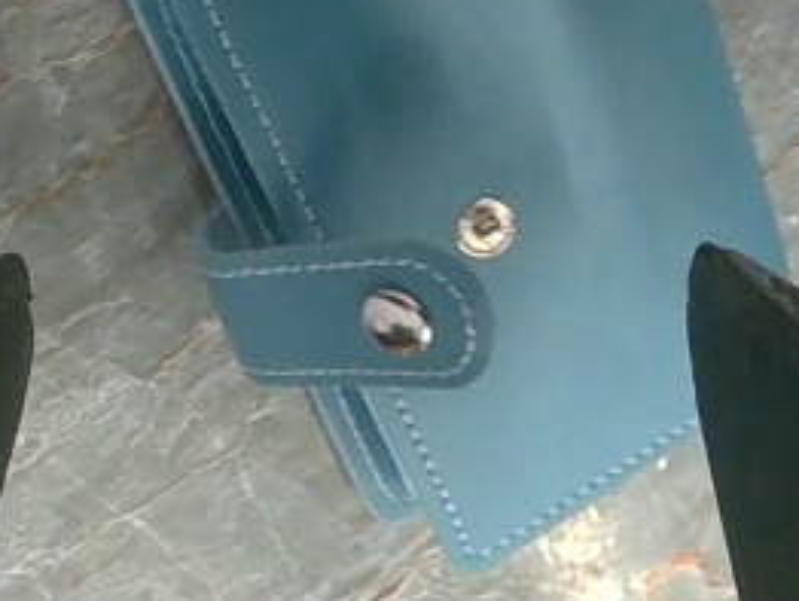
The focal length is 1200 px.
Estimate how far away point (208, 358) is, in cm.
19.0
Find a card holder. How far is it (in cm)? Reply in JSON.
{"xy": [437, 53], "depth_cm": 16.2}
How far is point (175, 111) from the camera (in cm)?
17.7
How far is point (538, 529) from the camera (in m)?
0.187
